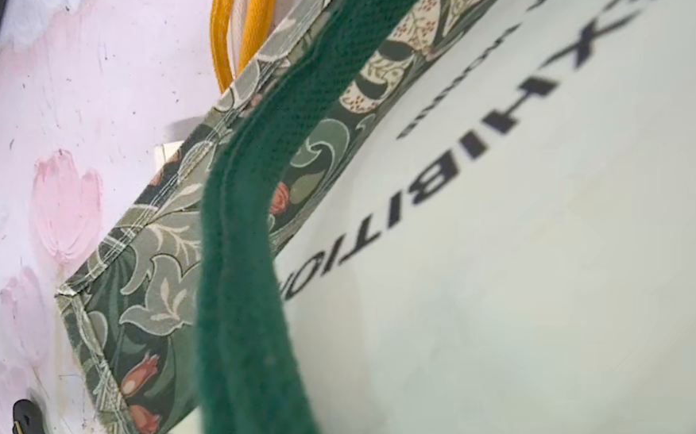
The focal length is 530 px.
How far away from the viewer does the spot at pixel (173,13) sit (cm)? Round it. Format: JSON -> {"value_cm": 43}
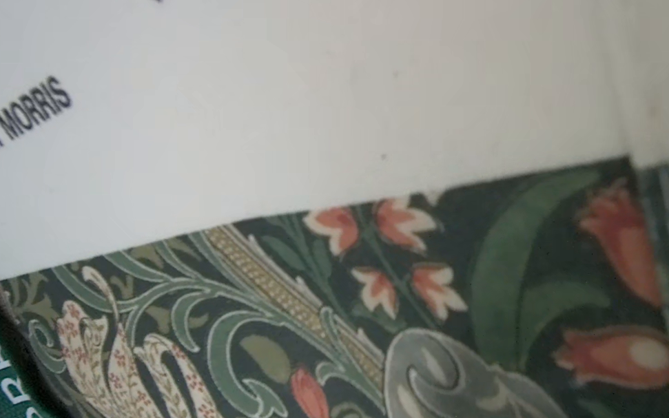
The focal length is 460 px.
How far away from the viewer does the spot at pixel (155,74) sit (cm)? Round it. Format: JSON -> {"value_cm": 10}
